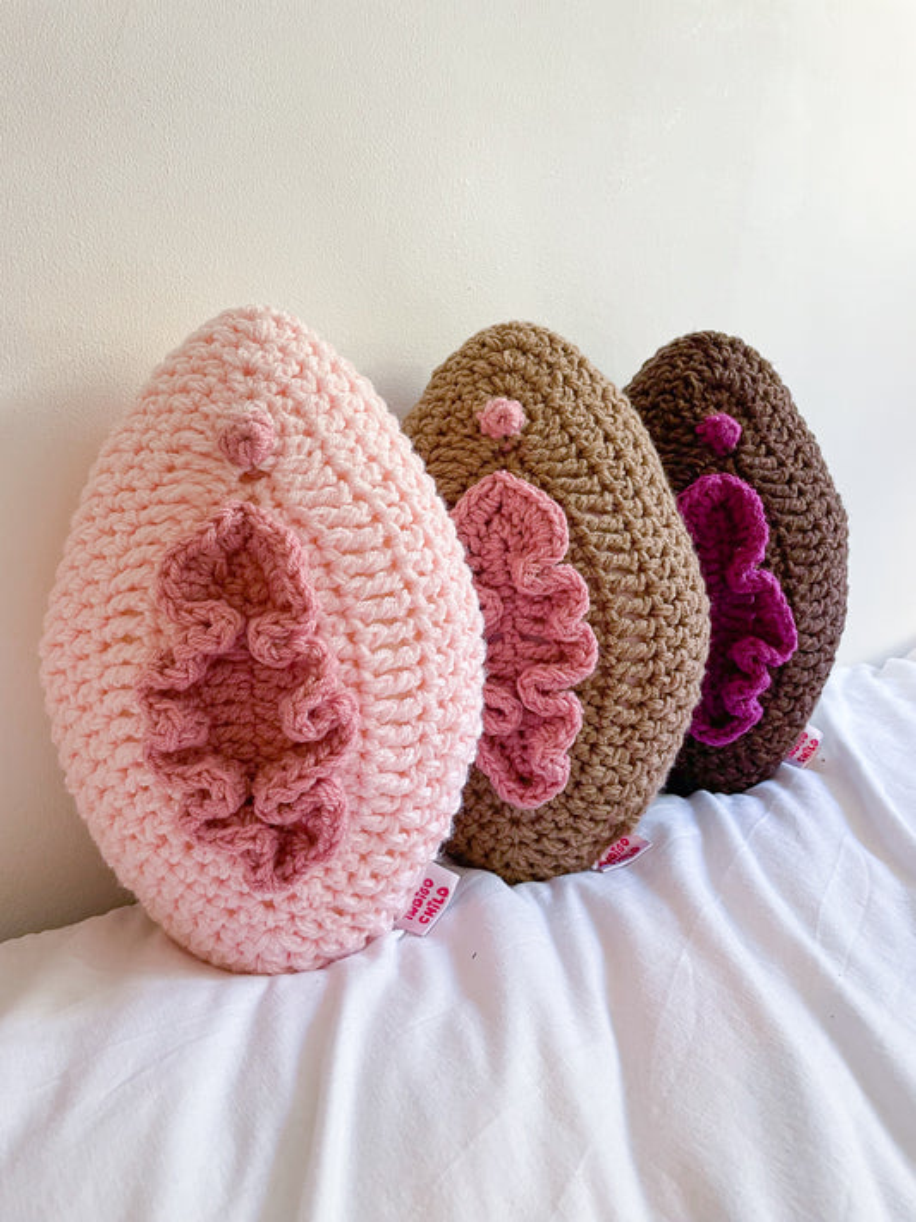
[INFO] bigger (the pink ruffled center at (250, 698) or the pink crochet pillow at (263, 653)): the pink crochet pillow
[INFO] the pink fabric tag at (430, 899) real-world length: 4 cm
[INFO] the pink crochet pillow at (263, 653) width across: 19 cm
